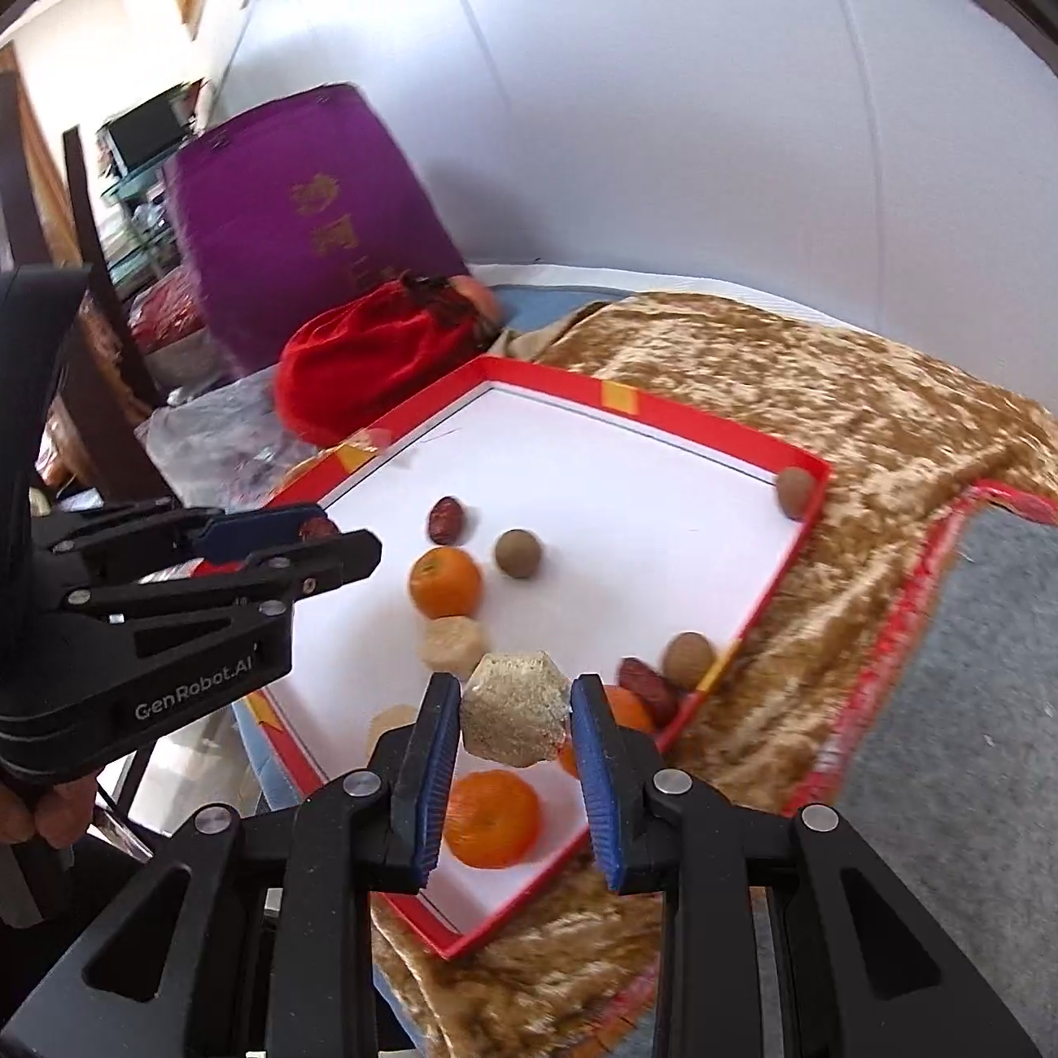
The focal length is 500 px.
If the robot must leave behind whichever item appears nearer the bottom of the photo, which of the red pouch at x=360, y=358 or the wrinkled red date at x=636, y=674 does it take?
The red pouch.
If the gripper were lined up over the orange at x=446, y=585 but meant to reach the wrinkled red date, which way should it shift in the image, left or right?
Right.
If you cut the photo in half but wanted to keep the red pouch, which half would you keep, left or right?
Left.
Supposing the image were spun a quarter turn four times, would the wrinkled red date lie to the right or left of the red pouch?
Right.
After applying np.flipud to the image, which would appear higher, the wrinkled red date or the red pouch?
The wrinkled red date.
